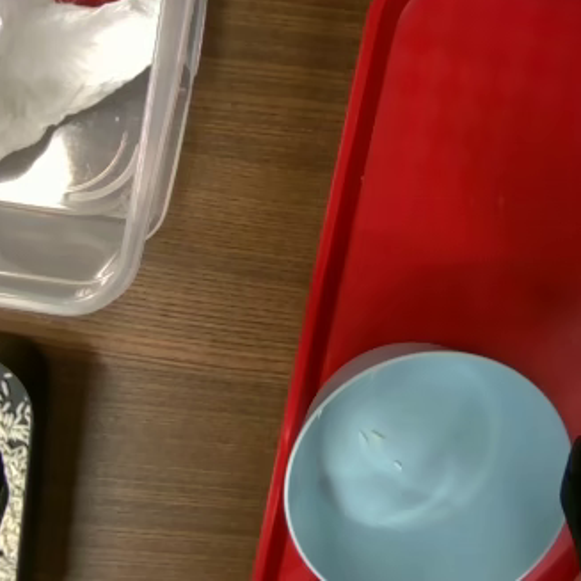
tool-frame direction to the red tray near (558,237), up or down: Down.
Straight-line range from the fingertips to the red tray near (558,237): 21.5 cm.
